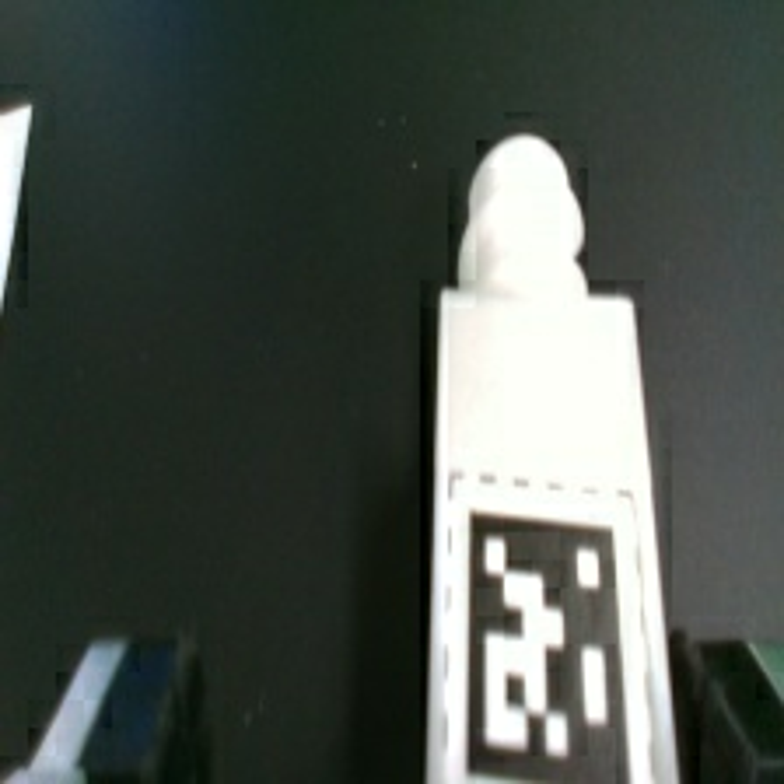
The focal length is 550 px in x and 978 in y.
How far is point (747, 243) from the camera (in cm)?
12.8
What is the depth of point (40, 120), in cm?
15.3
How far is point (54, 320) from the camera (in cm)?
13.1
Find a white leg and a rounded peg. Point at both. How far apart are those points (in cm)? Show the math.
White leg: at (544, 491), depth ≈ 7.8 cm
Rounded peg: at (526, 218), depth ≈ 9.8 cm
Offset in the image plane ≈ 2.5 cm
Depth offset = 9.8 - 7.8 = 2.0 cm
Total distance = √(offset in the image plane² + depth offset²) = √(2.5² + 2.0²) = 3.2 cm
